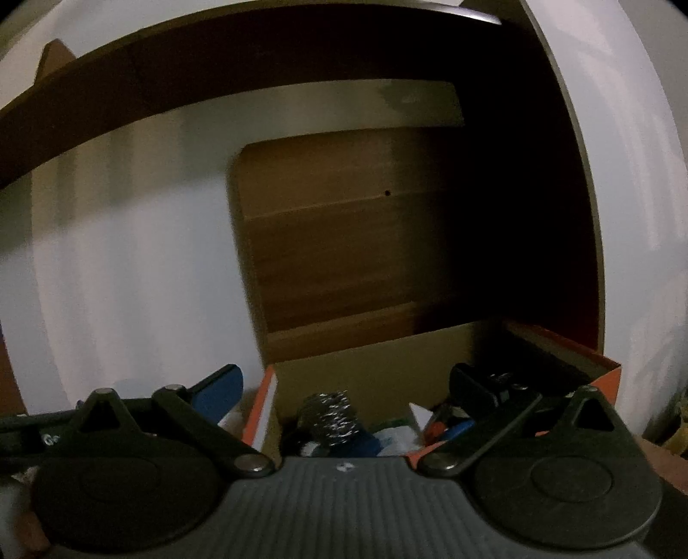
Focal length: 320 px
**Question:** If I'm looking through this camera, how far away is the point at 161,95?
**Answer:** About 0.266 meters from the camera.

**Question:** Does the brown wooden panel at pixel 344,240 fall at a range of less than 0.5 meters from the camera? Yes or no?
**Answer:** Yes.

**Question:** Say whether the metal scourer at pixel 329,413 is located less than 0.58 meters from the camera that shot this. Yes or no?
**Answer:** Yes.

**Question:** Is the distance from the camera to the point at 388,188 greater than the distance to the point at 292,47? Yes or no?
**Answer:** Yes.

